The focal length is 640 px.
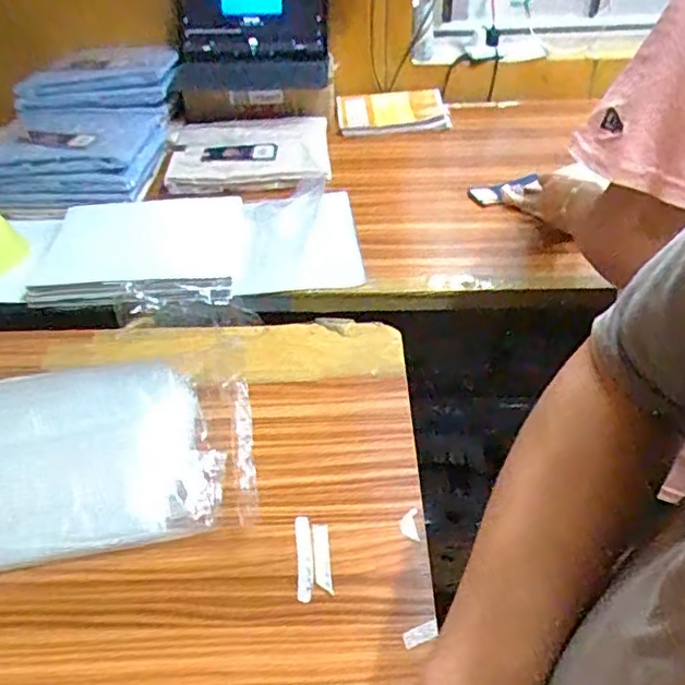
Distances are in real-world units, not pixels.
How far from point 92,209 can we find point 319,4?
2.258ft

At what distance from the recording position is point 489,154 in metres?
1.108

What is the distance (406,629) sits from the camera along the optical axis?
1.626 feet

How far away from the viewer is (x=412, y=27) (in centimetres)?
121.8

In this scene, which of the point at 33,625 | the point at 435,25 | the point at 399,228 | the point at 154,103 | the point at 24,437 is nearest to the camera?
the point at 33,625

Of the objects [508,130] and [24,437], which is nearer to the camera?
[24,437]

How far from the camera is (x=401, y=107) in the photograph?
1222mm

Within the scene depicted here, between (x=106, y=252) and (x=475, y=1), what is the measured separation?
0.873 metres

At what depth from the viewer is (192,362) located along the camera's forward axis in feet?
2.244

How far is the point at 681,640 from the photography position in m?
0.267

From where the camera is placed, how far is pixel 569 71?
1.256 m

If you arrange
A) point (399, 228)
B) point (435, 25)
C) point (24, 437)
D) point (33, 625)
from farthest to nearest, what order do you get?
1. point (435, 25)
2. point (399, 228)
3. point (24, 437)
4. point (33, 625)

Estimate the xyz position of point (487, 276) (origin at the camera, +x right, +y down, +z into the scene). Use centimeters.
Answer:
(19.0, -8.7, 84.5)

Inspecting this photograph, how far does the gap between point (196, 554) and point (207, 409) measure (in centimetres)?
17.0

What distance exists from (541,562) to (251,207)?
75.9cm

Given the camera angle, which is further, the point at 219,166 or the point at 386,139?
the point at 386,139

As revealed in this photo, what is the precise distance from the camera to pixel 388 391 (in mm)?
689

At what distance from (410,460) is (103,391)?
0.991 ft

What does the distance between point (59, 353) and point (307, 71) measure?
0.717 meters

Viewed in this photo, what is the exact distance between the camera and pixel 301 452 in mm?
630

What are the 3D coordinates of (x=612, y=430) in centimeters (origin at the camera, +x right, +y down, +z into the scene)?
(15.5, 5.1, 37.1)

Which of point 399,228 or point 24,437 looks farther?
point 399,228

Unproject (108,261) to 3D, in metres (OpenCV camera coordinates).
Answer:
(-0.379, -0.131, 1.043)
